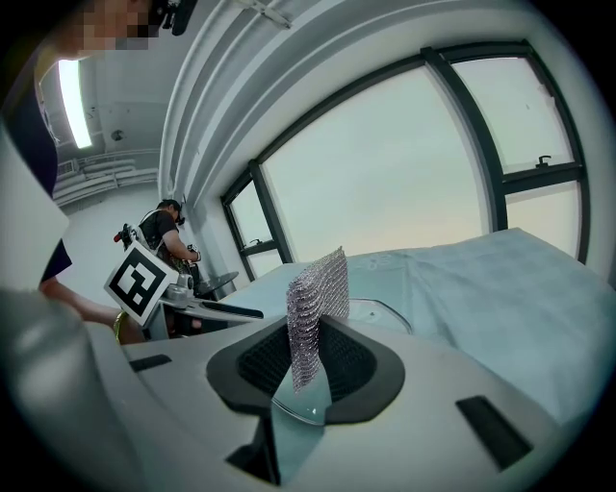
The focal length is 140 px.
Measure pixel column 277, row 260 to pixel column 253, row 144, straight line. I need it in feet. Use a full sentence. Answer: Pixel column 277, row 260 and pixel column 253, row 144 sit about 4.1ft from each other.
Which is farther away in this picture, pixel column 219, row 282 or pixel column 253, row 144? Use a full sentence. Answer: Of pixel column 219, row 282 and pixel column 253, row 144, the one sitting further away is pixel column 219, row 282.
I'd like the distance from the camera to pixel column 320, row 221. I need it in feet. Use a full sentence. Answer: Pixel column 320, row 221 has a depth from the camera of 4.0ft.
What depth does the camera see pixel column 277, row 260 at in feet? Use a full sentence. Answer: The distance between the camera and pixel column 277, row 260 comes out to 5.5ft.
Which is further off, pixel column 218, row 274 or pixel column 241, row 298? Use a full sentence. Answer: Between pixel column 241, row 298 and pixel column 218, row 274, the one that lies farther from the camera is pixel column 218, row 274.
